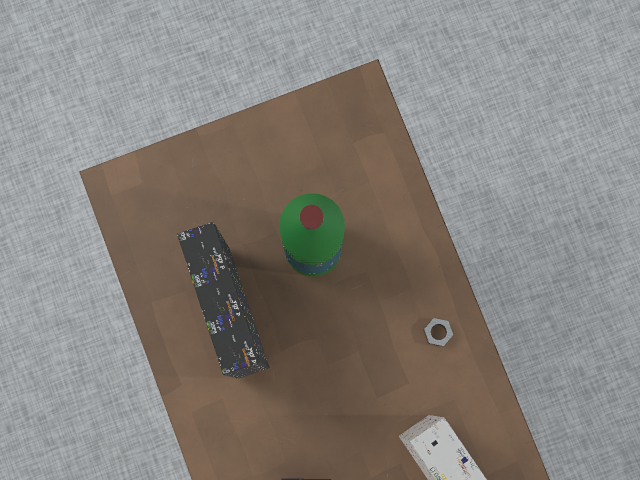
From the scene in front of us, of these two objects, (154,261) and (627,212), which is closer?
(154,261)

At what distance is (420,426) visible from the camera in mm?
1614

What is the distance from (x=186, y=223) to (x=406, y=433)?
18.26 inches

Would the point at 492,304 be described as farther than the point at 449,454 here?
Yes

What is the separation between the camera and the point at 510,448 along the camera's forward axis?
5.610ft

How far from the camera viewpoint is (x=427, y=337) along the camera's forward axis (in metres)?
1.713

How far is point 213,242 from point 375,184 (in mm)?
379

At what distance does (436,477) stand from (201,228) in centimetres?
44.8

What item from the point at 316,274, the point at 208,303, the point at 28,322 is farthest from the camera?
the point at 28,322

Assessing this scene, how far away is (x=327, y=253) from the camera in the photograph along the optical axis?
4.970 feet

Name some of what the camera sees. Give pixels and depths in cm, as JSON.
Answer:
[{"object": "bottle", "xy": [312, 234], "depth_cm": 147.2}]

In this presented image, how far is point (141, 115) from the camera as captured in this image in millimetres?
2659

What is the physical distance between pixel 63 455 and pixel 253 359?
1.247 m

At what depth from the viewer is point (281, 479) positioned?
66.15 inches

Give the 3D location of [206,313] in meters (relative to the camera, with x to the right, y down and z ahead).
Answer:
(-0.146, 0.094, 1.461)

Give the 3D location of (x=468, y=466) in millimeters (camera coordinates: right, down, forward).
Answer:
(195, 298, 1494)

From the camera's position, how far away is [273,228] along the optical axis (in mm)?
1756

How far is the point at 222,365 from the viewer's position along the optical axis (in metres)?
1.452
